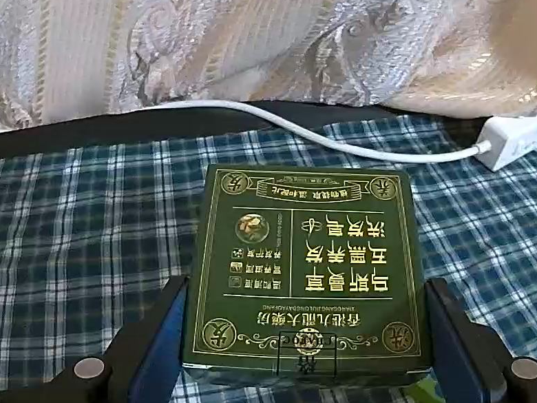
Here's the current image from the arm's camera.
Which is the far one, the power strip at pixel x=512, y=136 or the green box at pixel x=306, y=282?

power strip

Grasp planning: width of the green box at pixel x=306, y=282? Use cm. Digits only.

6.4

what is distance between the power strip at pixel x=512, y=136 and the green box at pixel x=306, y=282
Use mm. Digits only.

313

